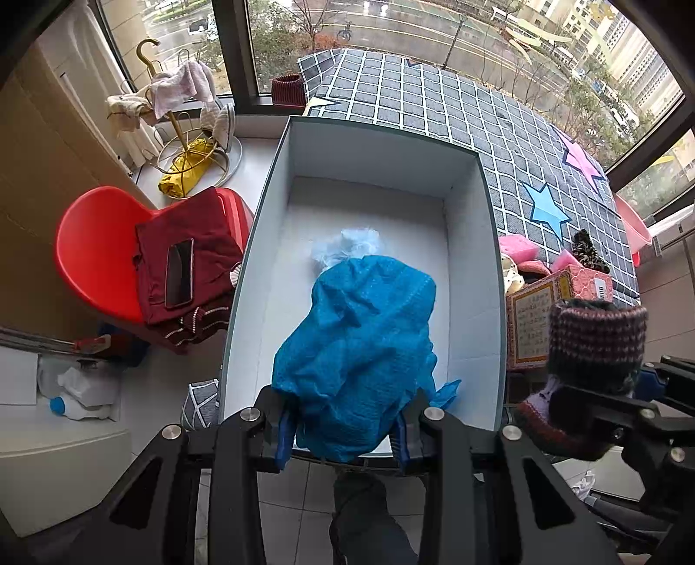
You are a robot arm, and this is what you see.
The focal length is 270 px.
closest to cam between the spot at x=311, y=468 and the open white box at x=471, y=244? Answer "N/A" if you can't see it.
the open white box at x=471, y=244

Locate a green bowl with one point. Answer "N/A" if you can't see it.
N/A

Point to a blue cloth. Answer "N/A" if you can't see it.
x=356, y=348

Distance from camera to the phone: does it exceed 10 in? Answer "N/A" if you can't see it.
yes

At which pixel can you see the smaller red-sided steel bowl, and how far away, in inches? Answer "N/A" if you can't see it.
N/A

